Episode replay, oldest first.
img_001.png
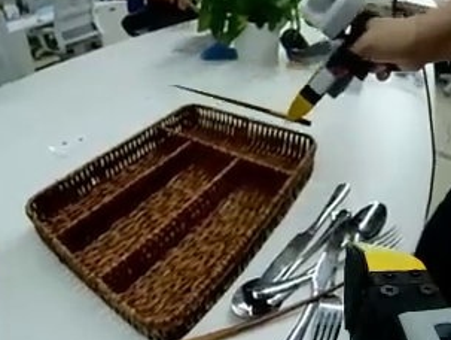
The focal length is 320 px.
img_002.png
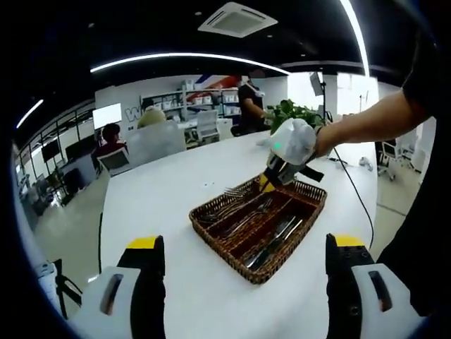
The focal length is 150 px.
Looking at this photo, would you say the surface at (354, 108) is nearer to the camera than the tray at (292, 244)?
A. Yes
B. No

B.

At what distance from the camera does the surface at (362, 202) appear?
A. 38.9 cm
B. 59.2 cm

A.

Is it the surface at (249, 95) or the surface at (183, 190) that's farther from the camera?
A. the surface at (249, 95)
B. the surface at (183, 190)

A.

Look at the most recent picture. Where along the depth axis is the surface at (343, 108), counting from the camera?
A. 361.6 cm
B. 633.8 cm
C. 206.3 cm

A.

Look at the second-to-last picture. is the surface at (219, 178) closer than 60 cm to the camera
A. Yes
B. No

A.

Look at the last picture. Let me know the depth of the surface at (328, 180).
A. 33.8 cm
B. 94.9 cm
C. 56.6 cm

C.

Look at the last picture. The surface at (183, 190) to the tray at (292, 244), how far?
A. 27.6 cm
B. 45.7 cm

B.

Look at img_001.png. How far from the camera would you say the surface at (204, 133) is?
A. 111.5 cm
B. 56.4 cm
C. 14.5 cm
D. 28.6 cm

B.

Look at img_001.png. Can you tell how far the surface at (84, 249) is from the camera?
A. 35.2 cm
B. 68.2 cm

A.

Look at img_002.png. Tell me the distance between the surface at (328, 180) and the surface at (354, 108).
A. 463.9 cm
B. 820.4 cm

A.

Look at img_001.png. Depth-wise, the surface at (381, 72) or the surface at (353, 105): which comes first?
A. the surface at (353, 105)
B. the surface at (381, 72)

B.

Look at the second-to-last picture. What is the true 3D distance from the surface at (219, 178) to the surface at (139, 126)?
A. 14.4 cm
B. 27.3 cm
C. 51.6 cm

B.

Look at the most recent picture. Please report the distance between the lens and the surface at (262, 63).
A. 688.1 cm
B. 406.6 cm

B.

